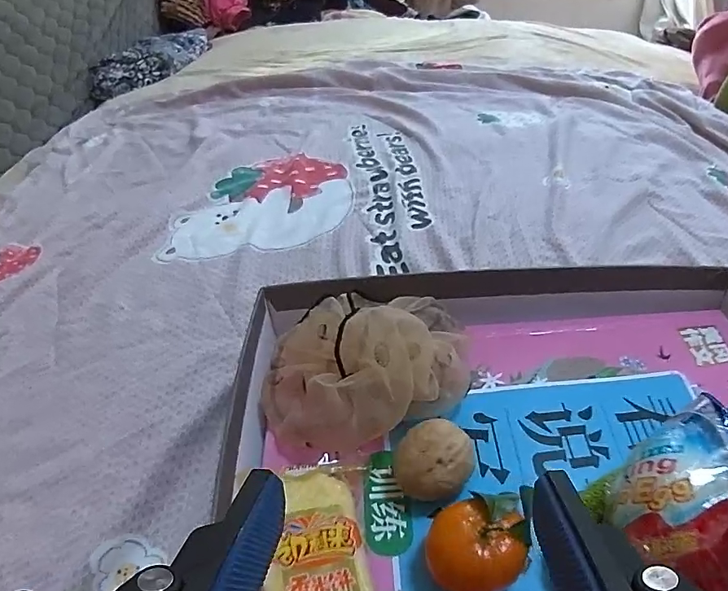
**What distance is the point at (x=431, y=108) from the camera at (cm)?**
54.9 centimetres from the camera.

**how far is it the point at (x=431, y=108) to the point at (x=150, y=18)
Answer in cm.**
Around 119.4 centimetres.

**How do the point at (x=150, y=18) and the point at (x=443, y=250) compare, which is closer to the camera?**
The point at (x=443, y=250).

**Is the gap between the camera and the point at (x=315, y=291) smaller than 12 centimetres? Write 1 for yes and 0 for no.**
0

